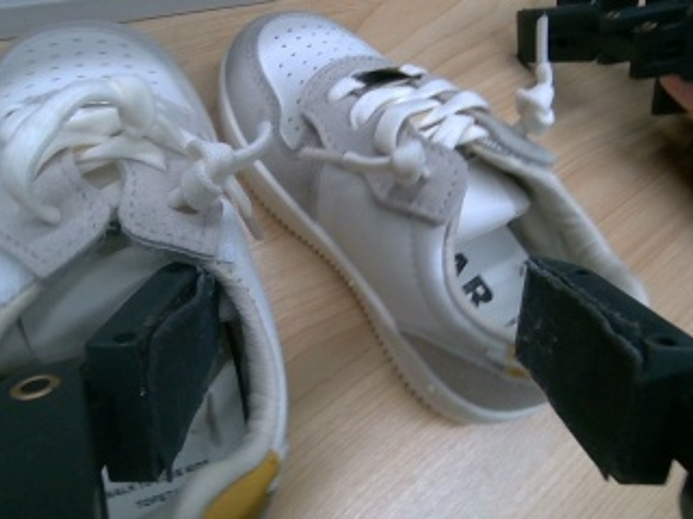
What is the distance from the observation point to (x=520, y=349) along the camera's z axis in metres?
0.098

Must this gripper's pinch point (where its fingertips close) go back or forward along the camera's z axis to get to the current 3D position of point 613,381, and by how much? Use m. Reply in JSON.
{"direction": "back", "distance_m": 0.041}

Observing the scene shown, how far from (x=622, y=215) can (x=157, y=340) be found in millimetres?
227

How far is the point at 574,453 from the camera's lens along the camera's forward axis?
169 millimetres

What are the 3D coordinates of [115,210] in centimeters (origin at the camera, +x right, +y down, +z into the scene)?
(-4.2, -0.9, 8.3)

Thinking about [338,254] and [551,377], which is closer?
[551,377]

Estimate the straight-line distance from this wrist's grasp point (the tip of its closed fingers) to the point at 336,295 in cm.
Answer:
5.3

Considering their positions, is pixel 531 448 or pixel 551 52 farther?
pixel 551 52

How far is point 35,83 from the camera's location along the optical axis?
0.390 ft

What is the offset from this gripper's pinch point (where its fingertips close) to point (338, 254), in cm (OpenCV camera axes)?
(-0.7, -0.9, 3.1)

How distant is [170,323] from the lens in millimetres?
72

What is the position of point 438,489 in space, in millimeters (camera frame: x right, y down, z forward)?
(29, 73, 150)

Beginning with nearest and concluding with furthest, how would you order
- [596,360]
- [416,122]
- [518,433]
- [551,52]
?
1. [596,360]
2. [416,122]
3. [518,433]
4. [551,52]

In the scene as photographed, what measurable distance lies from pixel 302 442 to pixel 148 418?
0.085 meters

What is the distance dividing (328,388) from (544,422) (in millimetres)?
81

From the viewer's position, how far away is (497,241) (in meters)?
0.156

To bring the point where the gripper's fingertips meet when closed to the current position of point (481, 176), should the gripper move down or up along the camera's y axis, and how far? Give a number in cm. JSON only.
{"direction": "up", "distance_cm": 3.1}

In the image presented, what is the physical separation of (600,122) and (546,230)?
0.142 m

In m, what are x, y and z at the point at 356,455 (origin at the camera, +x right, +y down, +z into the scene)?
(0.003, 0.061, 0.147)

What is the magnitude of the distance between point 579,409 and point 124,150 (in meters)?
0.094

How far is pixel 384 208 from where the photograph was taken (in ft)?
0.402

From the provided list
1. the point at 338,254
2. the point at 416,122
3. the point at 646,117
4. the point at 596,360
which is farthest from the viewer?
the point at 646,117

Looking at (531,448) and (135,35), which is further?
(531,448)

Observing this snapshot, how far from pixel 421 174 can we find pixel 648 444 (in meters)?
0.069

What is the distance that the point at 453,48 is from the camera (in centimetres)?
24.0

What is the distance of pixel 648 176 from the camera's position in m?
0.245

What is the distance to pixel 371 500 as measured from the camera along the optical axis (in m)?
0.143
